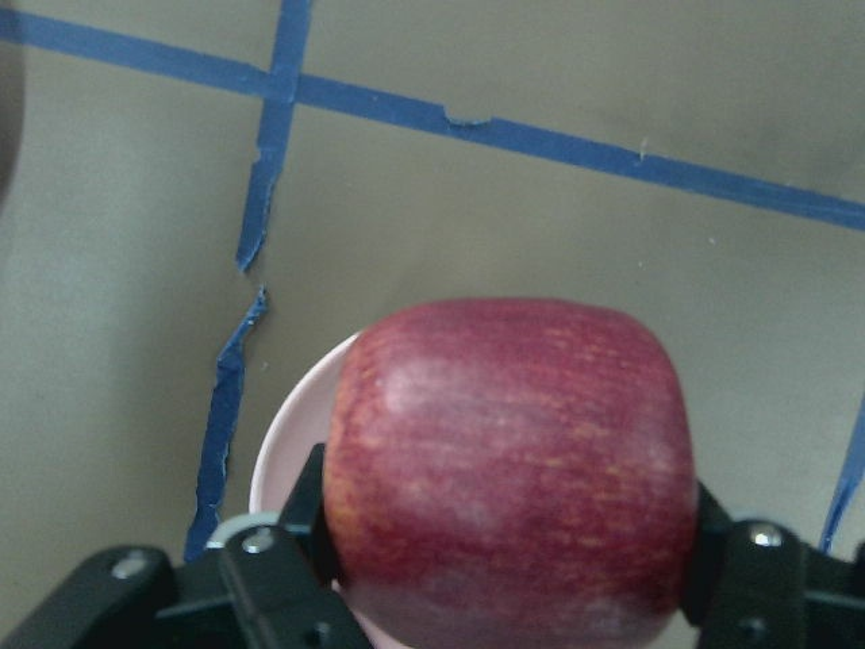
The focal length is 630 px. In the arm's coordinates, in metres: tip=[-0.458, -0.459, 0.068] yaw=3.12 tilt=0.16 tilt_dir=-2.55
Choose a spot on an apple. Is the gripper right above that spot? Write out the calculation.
Apple: pixel (511, 480)
Going straight down, the gripper lands at: (489, 475)
Gap right in the image: about -0.004 m
Gap up in the image: about 0.018 m
Image right, in the arm's axes = (cos(yaw), sin(yaw)) = (cos(3.12), sin(3.12)) = (-1.000, 0.022)
Image up, in the arm's axes = (-sin(yaw), cos(yaw)) = (-0.022, -1.000)
Move = gap right * image right + gap up * image up = -0.004 * (-1.000, 0.022) + 0.018 * (-0.022, -1.000) = (0.004, -0.018) m
Goal = tip + move = (-0.458, -0.459) + (0.004, -0.018) = (-0.454, -0.477) m
Distance to move = sqrt(0.004^2 + (-0.018)^2) = 0.018 m
Lined up (within 0.02 m)? 0.018 < 0.02, so yes
